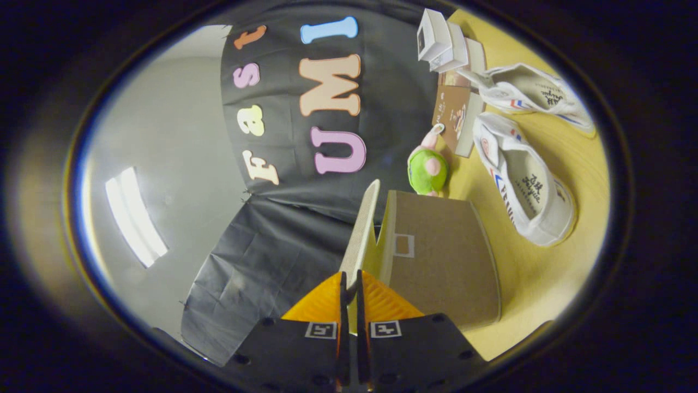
**Question:** What distance separates the storage box near (441, 262) from the camera?
**Answer:** 18.6 cm.

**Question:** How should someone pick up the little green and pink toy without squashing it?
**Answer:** Grip it gently around its body.

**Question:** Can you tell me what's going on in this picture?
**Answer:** A gripper with orange fingers reaches toward a grey-brown box-like object, with white shoes, a small green and pink toy and colourful letters on black fabric nearby.

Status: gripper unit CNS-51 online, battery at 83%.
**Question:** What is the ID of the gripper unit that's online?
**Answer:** CNS-51

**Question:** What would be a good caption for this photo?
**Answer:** A fisheye view of a gripper at work among shoes, a toy and colourful letters.

